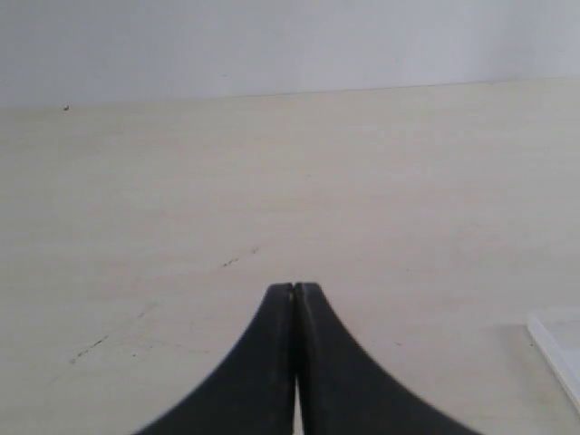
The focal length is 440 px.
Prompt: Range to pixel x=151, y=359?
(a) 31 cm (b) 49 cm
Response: (a)

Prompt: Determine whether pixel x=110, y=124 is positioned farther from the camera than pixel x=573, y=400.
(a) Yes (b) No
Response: (a)

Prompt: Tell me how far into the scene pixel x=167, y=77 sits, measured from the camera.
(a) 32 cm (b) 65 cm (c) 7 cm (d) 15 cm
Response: (b)

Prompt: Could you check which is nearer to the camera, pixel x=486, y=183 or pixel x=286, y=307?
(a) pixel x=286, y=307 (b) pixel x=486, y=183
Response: (a)

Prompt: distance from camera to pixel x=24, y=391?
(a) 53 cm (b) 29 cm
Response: (b)

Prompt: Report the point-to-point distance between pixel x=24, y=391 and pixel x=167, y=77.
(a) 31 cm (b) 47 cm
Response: (b)

